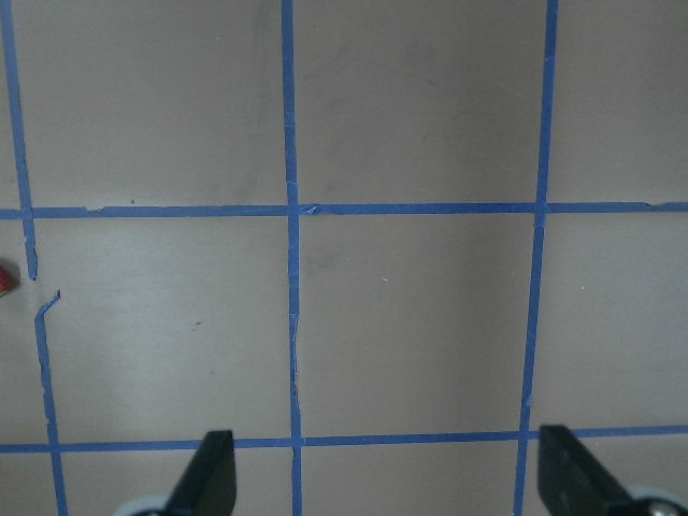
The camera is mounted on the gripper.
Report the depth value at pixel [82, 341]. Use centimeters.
47.8
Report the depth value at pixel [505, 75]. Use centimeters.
44.8
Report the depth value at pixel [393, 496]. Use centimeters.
52.7
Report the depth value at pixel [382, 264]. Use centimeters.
47.7
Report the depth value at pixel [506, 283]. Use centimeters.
48.7
